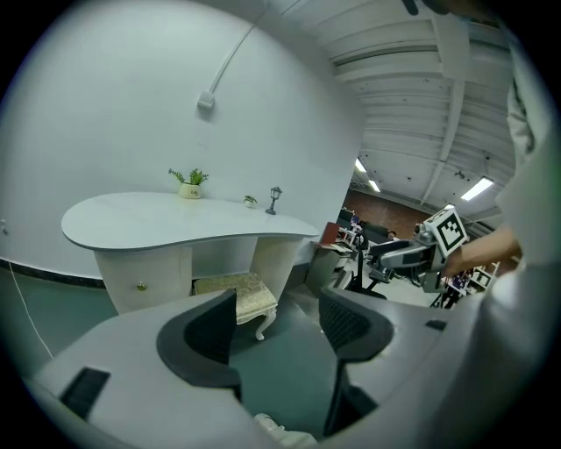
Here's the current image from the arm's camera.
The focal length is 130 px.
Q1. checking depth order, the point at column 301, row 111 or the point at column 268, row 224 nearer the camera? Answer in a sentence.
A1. Checking the point at column 301, row 111 against the point at column 268, row 224, the one with less depth is the point at column 268, row 224.

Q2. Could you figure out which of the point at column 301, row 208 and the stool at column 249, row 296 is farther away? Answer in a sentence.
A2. Depth comparison of the point at column 301, row 208 and the stool at column 249, row 296: the farther is the point at column 301, row 208.

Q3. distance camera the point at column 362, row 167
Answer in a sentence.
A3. The point at column 362, row 167 has a depth from the camera of 10.6 feet.

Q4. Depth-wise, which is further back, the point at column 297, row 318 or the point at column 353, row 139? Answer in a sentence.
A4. Of the point at column 297, row 318 and the point at column 353, row 139, the one with the larger depth is the point at column 353, row 139.

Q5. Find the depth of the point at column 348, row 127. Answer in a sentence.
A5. Looking through the camera, the point at column 348, row 127 is about 4.9 feet away.

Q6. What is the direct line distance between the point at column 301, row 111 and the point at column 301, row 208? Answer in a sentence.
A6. The point at column 301, row 208 lies at a distance from the point at column 301, row 111 of about 3.3 feet.

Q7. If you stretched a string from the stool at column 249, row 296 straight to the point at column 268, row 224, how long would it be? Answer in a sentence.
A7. The stool at column 249, row 296 and the point at column 268, row 224 sit about 1.3 feet from each other.

